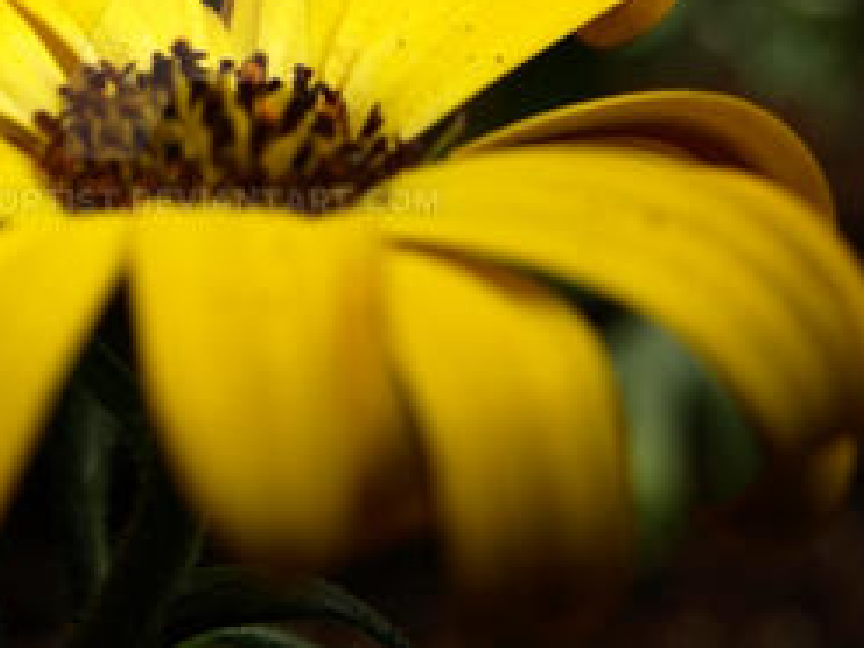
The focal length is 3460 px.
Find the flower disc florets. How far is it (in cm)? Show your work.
Position in the image: (211, 134)
Opposite edges: (36, 127), (421, 145)
Size in pixels = sqrt((421 - 36)^2 + (145 - 127)^2) = 385 px
True size ≈ 1.7 cm
Depth = focal length * true size / size in pixels = 3460 * 1.7 / 385 = 15.3 cm
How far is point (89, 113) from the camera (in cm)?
15.6
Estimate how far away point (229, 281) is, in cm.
12.9
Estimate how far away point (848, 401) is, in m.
0.13
